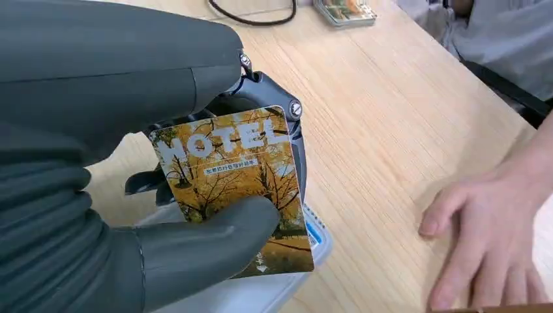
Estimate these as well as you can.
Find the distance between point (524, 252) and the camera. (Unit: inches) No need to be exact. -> About 9 inches.
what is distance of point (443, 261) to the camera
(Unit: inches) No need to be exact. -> 9 inches, roughly.
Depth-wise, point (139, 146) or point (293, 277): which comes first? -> Point (293, 277), I think.
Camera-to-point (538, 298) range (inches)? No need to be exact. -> About 9 inches.
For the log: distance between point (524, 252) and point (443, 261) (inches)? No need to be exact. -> Roughly 3 inches.
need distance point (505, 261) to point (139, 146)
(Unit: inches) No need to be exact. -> It's about 12 inches.
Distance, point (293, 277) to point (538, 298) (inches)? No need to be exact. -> The distance is about 8 inches.
